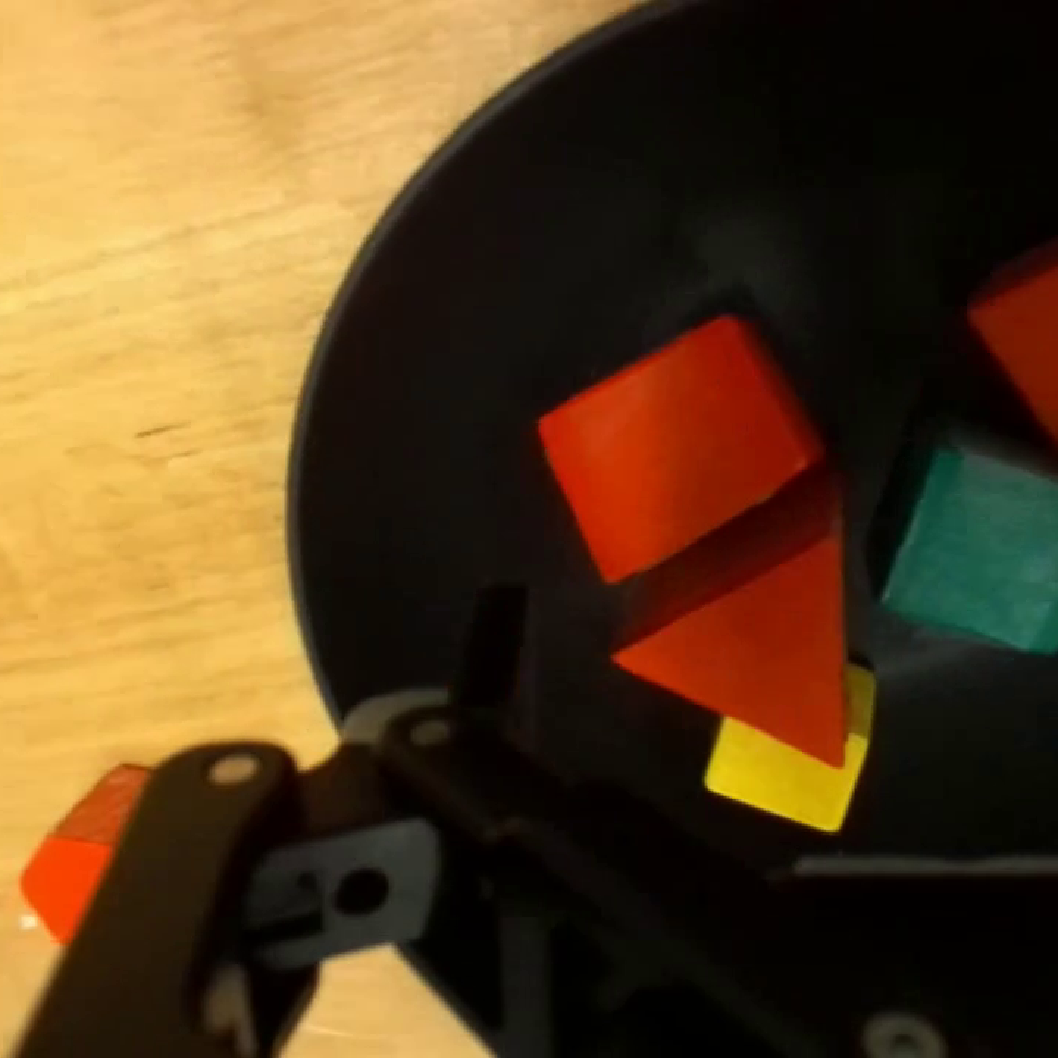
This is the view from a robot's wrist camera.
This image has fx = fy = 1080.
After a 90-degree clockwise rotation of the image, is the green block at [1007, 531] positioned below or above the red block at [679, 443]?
below

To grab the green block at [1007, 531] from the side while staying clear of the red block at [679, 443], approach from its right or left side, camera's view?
right

